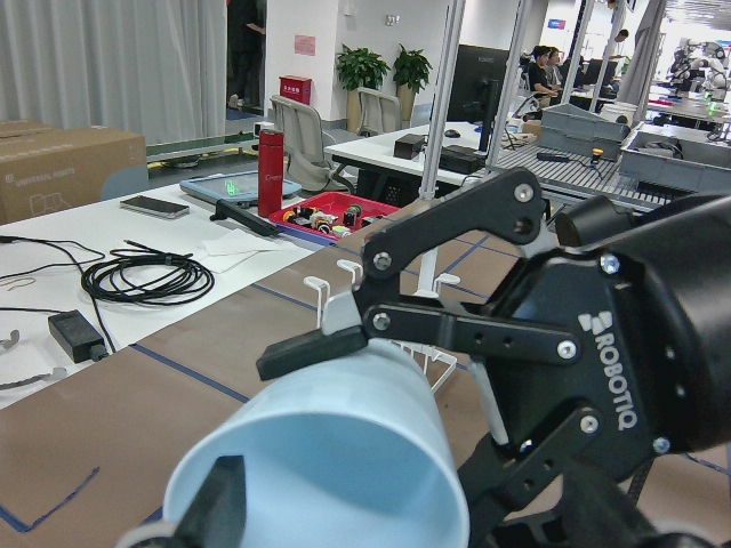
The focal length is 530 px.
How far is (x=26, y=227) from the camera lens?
3.856ft

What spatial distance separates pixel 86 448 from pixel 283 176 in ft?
3.139

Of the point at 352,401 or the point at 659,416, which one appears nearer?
the point at 352,401

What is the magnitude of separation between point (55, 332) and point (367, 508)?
0.771 metres

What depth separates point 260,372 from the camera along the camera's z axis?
0.571 ft

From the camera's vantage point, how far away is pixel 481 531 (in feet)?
0.591

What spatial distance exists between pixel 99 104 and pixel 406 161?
8.710 feet

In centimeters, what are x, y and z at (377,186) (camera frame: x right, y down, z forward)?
(3.8, -36.9, 217.9)

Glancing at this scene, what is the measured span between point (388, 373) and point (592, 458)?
2.89 inches

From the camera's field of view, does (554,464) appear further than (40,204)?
No

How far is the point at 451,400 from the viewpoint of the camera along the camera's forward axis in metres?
0.675

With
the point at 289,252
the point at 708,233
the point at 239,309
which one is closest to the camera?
the point at 708,233

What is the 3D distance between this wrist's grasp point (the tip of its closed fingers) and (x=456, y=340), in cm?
4.1

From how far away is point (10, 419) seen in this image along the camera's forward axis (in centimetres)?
55.6

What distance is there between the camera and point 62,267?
1.031 metres

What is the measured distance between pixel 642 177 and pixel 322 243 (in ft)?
4.045

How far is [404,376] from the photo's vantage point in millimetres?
173

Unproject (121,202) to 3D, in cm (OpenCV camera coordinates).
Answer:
(-63.6, -19.0, 136.6)

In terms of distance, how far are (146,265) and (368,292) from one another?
3.311 feet

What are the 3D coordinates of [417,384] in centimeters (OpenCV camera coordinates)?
(1.6, 3.6, 17.5)

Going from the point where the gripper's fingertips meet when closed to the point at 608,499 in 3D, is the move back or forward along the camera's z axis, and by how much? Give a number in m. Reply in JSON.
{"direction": "back", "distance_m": 0.039}

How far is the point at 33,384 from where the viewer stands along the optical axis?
2.355 ft

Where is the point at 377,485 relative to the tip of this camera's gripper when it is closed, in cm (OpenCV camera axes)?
(-0.9, 2.2, 4.1)

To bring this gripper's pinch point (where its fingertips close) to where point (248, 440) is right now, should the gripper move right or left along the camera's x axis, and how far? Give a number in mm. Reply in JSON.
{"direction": "left", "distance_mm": 50}

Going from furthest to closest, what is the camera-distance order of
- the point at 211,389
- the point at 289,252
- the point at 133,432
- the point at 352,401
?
the point at 289,252
the point at 211,389
the point at 133,432
the point at 352,401

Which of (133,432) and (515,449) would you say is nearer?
(515,449)

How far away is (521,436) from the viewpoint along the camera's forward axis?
17.7cm
